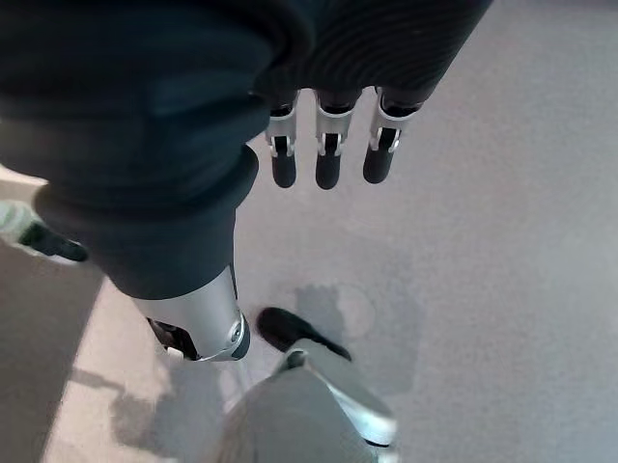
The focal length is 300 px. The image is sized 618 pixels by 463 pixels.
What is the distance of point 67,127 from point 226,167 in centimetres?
3.5

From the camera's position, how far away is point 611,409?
0.51m

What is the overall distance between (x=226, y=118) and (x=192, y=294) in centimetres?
7.0

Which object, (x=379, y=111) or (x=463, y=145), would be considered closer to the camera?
(x=379, y=111)

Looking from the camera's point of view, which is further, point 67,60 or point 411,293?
point 411,293

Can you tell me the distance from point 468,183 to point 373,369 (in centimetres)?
43.2

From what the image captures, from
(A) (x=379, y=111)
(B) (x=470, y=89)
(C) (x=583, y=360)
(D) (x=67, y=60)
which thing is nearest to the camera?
(D) (x=67, y=60)

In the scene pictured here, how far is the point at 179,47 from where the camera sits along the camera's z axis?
0.06 m

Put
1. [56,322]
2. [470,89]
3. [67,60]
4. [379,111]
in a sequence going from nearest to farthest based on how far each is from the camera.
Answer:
[67,60] → [379,111] → [56,322] → [470,89]

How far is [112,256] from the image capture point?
91 mm

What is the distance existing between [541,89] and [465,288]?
52.1cm

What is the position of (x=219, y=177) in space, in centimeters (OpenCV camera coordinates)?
(-2.1, -1.9, 8.3)

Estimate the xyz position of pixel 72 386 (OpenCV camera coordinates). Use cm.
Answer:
(-43.2, 26.9, 59.1)

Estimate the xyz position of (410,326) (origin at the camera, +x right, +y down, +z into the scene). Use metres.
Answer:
(0.217, 0.149, 0.573)

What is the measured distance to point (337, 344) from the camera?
57.5 centimetres

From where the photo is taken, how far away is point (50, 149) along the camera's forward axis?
0.06 meters

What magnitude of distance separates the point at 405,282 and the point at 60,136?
60.3cm

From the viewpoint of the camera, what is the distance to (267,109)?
0.268 ft

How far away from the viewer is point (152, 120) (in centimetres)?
6.2

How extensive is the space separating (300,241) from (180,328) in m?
0.51

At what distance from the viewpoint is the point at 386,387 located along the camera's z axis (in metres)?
0.55

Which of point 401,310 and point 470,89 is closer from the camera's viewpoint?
point 401,310

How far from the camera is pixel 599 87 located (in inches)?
27.20
